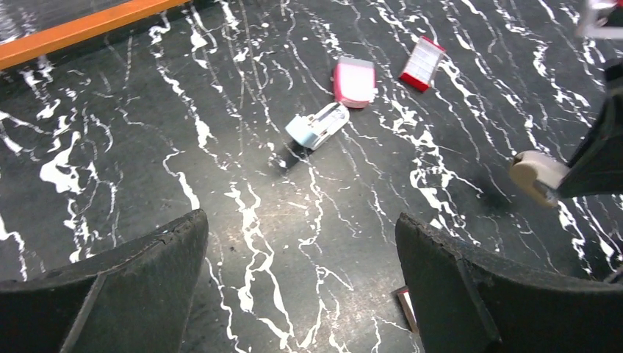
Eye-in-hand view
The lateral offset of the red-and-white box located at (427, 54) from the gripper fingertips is 6.2in to the right.
